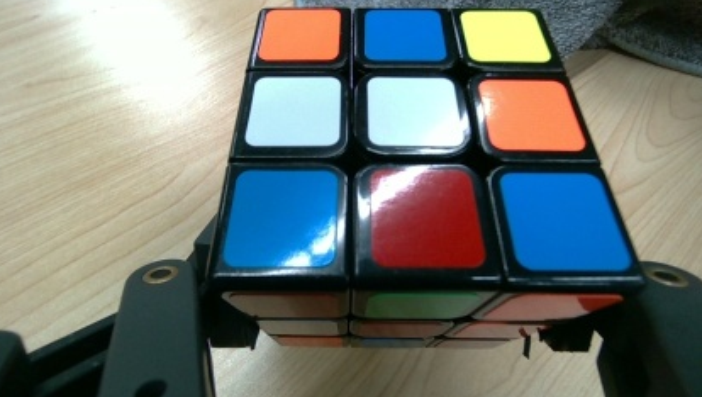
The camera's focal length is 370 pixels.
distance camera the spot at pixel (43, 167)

6.1 inches.

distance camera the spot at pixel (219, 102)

7.1 inches.

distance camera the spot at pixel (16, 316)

4.8 inches.

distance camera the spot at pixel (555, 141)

2.5 inches.

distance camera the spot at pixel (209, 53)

7.9 inches.

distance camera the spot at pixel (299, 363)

4.7 inches.

